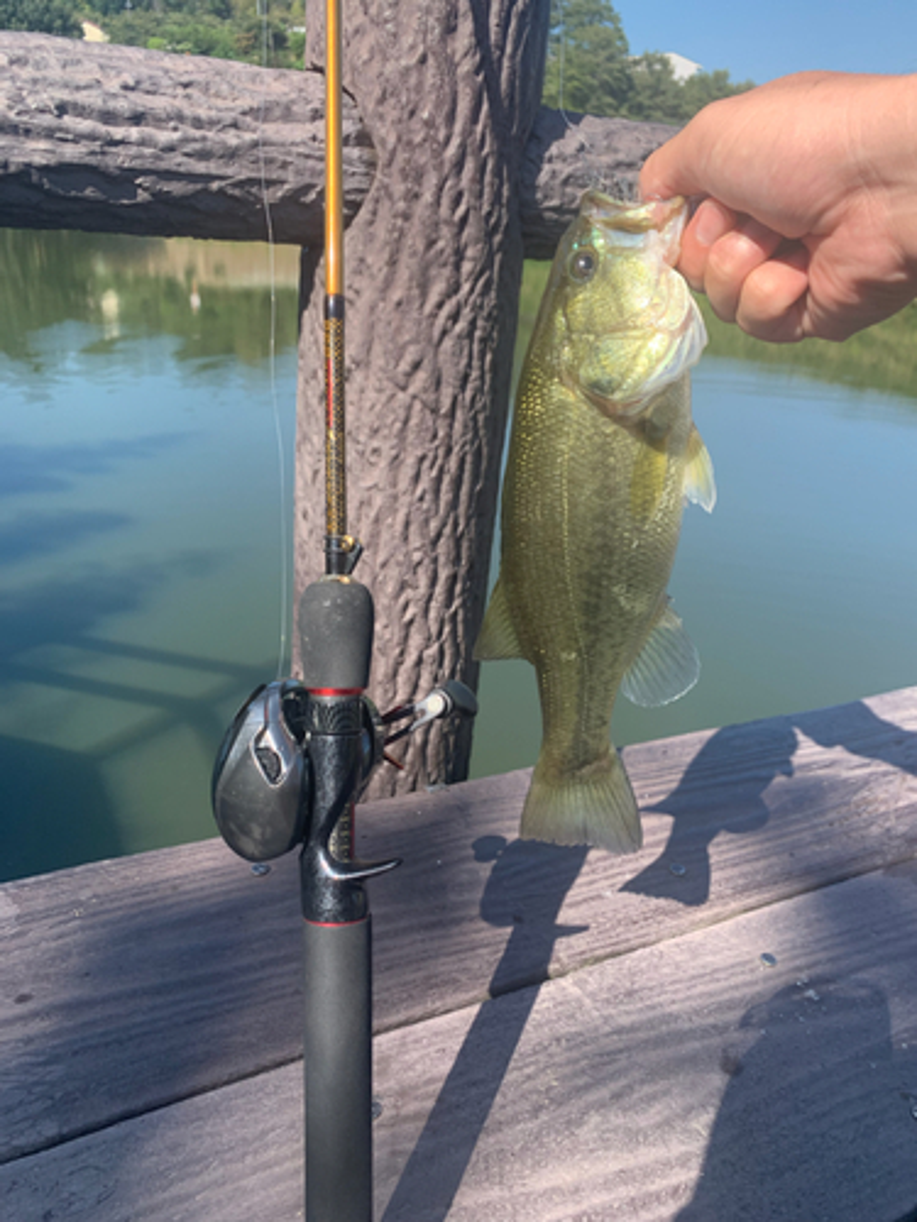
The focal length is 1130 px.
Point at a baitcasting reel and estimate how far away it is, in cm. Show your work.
Location: (287, 763)
Opposite edges: (213, 807), (453, 680)
Span in pixels = √((453 − 213)² + (807 − 680)²) = 272 px
Real span ≈ 10.1 cm
Distance from the camera = focal length × real span ÷ span in pixels = 1130 × 10.1 ÷ 272 = 42.0 cm
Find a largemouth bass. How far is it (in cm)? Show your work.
Location: (602, 509)
Opposite edges: (573, 841), (622, 206)
Span in pixels = √((622 − 573)² + (841 − 206)²) = 637 px
Real span ≈ 28.5 cm
Distance from the camera = focal length × real span ÷ span in pixels = 1130 × 28.5 ÷ 637 = 50.6 cm
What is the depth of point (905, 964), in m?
0.60
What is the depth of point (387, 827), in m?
0.69
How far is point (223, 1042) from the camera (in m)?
0.52
